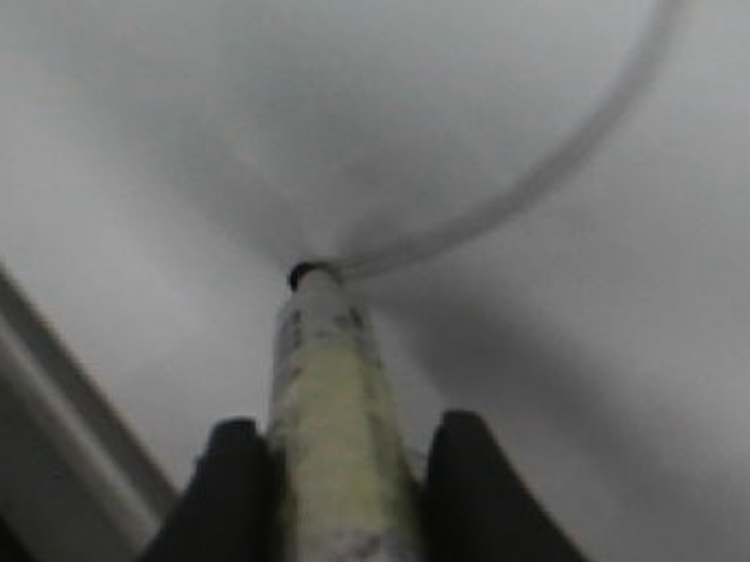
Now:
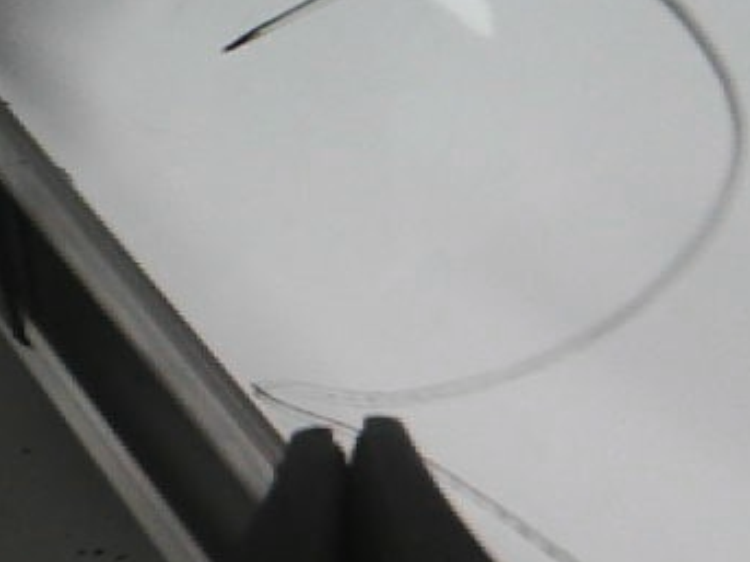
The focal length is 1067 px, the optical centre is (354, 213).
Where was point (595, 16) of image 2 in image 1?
out of view
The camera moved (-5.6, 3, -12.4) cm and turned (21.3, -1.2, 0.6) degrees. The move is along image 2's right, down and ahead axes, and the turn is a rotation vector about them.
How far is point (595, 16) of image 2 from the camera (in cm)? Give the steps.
Match in image 1: out of view, so can't triangulate
Estimated depth ≈ 27.8 cm
